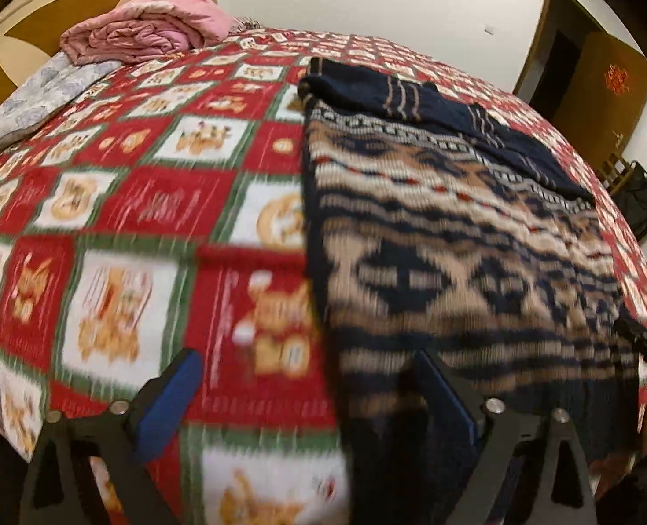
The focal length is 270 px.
Of the two, the spot at pixel (131, 184) and the spot at pixel (490, 323), the one nearest the camera is the spot at pixel (490, 323).
Seen from the camera, the spot at pixel (169, 382) lies at a depth of 7.5 cm.
The camera's distance to the spot at pixel (512, 171) is greater than its distance to the spot at pixel (202, 185) by 10.5 cm.
Straight-line distance, the spot at pixel (477, 388) to the spot at pixel (490, 323): 3.6 cm.
